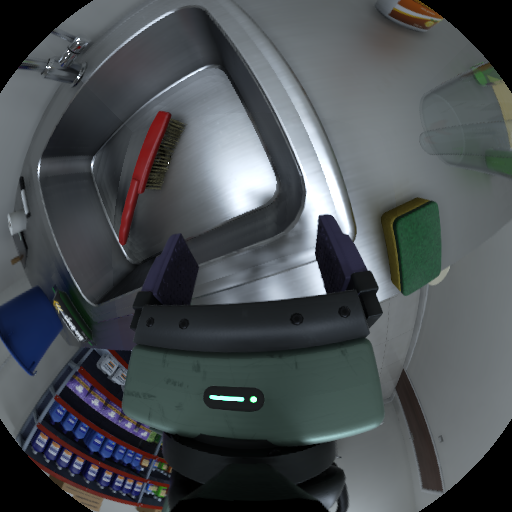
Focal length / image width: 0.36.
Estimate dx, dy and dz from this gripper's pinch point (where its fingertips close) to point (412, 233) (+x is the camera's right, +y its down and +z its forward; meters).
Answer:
(0.153, -0.012, -0.003)

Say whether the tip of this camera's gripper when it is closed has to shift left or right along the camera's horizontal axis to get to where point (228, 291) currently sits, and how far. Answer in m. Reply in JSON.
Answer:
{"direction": "left", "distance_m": 0.029}

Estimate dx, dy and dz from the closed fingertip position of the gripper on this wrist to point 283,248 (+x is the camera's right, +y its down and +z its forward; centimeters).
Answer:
(3.1, 0.2, 4.9)

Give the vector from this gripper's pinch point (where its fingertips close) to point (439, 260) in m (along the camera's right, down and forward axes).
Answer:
(0.212, 0.014, 0.002)

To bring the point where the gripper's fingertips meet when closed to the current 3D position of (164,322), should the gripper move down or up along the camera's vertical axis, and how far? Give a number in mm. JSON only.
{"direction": "down", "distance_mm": 37}

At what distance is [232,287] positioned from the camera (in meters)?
0.203

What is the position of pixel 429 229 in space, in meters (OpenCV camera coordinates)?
(0.174, -0.027, 0.124)

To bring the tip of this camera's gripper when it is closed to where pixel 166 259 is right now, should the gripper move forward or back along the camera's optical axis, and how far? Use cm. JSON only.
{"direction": "back", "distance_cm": 2.6}

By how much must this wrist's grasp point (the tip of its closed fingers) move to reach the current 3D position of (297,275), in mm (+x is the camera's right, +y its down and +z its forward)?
(48, 30, 62)

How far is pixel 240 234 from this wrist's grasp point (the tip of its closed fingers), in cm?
11.1

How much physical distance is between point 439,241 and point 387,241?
0.220 ft

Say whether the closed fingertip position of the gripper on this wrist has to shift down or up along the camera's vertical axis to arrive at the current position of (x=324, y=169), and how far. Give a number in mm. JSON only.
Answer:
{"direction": "up", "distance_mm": 70}

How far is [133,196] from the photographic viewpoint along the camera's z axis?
27.8cm

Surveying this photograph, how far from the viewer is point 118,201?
0.354 m

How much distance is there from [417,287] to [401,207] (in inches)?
3.65

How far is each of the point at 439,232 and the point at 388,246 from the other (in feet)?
0.216

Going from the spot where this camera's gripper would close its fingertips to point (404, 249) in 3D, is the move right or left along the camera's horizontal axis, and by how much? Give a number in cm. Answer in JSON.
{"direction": "right", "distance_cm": 14.6}

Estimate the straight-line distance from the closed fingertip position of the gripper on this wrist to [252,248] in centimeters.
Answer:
5.3

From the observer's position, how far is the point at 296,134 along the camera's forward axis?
0.136m

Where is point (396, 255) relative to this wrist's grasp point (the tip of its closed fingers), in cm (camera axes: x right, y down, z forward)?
(14.7, 0.8, 1.7)
